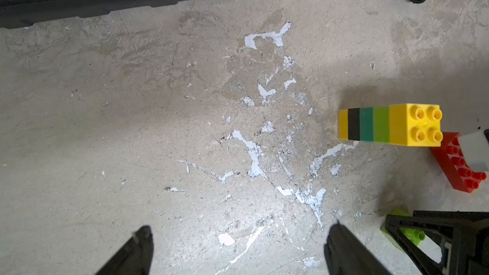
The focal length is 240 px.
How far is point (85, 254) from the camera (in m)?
0.22
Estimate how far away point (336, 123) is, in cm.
28.0
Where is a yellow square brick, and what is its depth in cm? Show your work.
Position in the image: (413, 119)
Endpoints: (416, 104), (416, 146)
Span in the image = 146 - 104 = 42 px
Real span ≈ 3.1 cm
Depth = focal length · real span / span in the image = 240 · 3.1 / 42 = 17.7 cm
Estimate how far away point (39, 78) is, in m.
0.22
